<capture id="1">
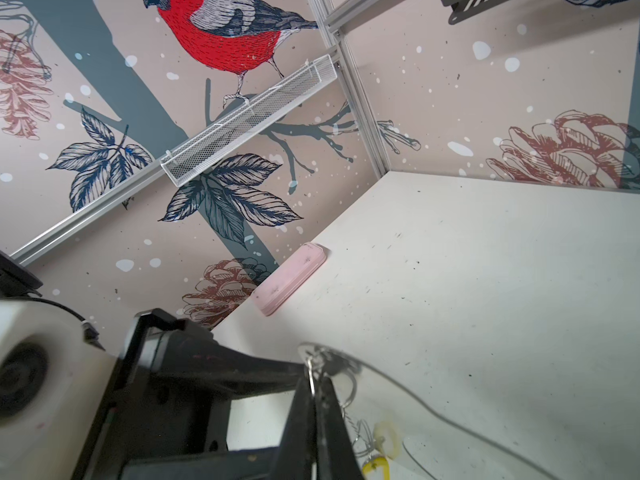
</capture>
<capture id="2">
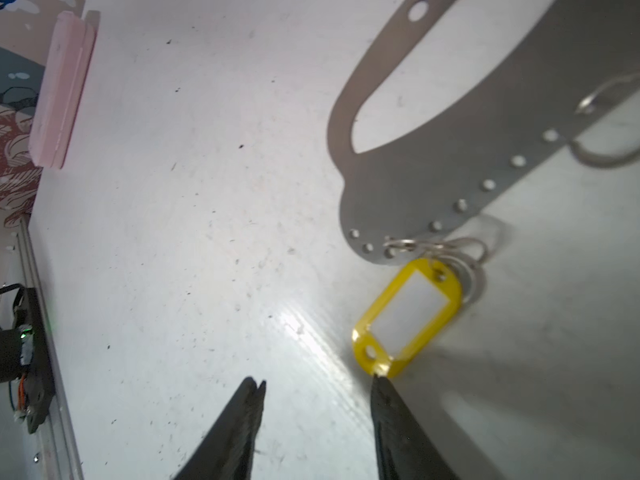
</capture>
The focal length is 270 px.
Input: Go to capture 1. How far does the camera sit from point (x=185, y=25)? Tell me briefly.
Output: Point (x=185, y=25) has a depth from the camera of 0.578m.
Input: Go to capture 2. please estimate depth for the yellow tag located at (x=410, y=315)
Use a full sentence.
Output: The distance between the camera and the yellow tag located at (x=410, y=315) comes out to 0.102m.
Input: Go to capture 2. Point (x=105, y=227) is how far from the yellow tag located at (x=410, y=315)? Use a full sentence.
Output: The direct distance between the yellow tag located at (x=410, y=315) and point (x=105, y=227) works out to 0.316m.
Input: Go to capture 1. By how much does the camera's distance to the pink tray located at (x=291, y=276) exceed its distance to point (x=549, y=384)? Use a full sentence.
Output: The additional distance from the camera to the pink tray located at (x=291, y=276), beyond point (x=549, y=384), is 0.347m.
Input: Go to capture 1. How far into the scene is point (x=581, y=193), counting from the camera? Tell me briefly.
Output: Point (x=581, y=193) appears at a camera distance of 0.468m.
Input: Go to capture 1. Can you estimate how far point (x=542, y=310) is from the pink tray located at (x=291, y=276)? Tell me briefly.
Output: The pink tray located at (x=291, y=276) and point (x=542, y=310) are 0.466m apart.
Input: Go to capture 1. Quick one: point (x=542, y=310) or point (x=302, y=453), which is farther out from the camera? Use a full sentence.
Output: Between point (x=302, y=453) and point (x=542, y=310), the more distant from the lens is point (x=542, y=310).
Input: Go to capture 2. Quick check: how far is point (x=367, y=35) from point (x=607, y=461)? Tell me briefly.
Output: From point (x=367, y=35) to point (x=607, y=461) it is 0.159m.
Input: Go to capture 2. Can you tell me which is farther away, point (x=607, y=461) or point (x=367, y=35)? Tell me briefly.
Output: For point (x=607, y=461) versus point (x=367, y=35), the deeper object is point (x=367, y=35).
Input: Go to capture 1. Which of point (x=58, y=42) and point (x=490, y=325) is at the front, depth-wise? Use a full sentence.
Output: Comparing point (x=58, y=42) and point (x=490, y=325), the smaller distance from the camera belongs to point (x=490, y=325).
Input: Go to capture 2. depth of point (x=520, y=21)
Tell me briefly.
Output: The estimated depth of point (x=520, y=21) from the camera is 0.090m.
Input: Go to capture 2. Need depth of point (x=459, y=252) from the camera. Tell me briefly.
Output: In camera coordinates, point (x=459, y=252) has a depth of 0.095m.
